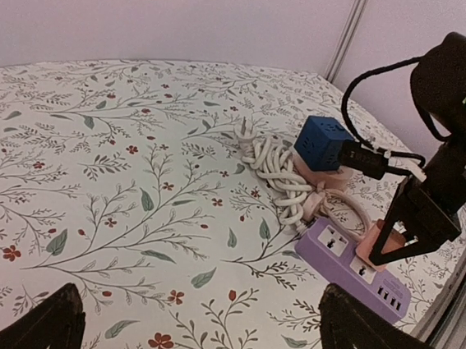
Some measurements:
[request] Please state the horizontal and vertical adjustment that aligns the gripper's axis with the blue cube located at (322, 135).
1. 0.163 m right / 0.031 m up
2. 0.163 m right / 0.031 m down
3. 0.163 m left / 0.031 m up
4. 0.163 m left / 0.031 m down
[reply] 2. 0.163 m right / 0.031 m down
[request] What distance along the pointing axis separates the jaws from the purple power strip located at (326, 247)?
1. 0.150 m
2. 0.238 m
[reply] 1. 0.150 m
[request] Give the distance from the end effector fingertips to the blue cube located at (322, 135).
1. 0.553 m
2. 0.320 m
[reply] 2. 0.320 m
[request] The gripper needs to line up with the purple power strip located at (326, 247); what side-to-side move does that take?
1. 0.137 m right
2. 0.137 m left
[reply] 1. 0.137 m right
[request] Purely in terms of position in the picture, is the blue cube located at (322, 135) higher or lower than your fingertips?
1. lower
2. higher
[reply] 2. higher
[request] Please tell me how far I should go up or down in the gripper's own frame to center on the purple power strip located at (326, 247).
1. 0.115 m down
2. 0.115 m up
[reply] 1. 0.115 m down
